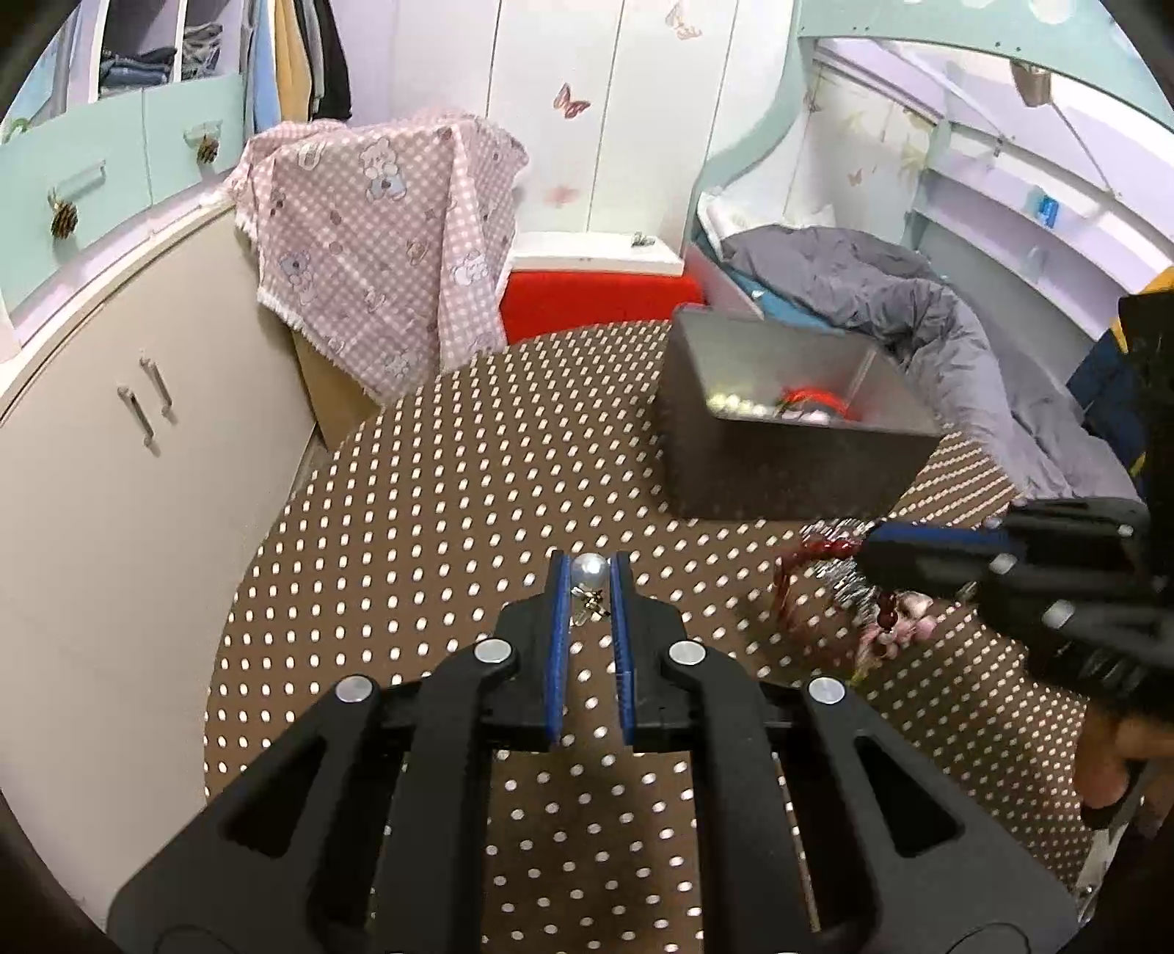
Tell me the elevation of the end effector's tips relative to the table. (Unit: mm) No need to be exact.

Approximately 53 mm.

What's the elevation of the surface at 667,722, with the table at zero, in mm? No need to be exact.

Approximately 94 mm.

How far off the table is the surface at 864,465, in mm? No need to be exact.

Approximately 44 mm.

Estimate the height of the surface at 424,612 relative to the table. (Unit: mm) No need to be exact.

Approximately 0 mm.

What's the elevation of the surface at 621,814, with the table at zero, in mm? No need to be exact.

Approximately 0 mm.

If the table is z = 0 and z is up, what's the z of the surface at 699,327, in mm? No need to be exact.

Approximately 58 mm.

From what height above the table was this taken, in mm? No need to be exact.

Approximately 168 mm.

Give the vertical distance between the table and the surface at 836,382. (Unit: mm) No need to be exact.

Approximately 32 mm.

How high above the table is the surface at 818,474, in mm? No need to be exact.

Approximately 36 mm.

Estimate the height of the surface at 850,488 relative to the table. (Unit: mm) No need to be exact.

Approximately 27 mm.

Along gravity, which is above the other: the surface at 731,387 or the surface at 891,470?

The surface at 891,470.

